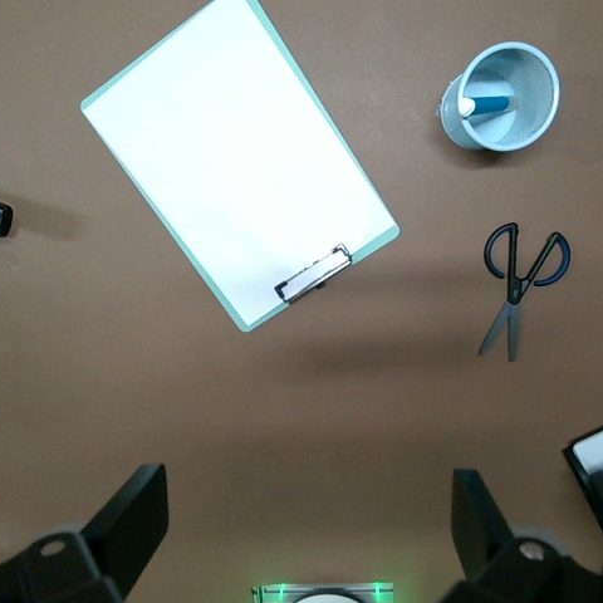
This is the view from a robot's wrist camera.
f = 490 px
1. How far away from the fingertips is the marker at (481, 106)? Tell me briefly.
40.7 centimeters away.
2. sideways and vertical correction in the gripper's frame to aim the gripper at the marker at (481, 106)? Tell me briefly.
Move 14.2 centimeters right and 21.1 centimeters up.
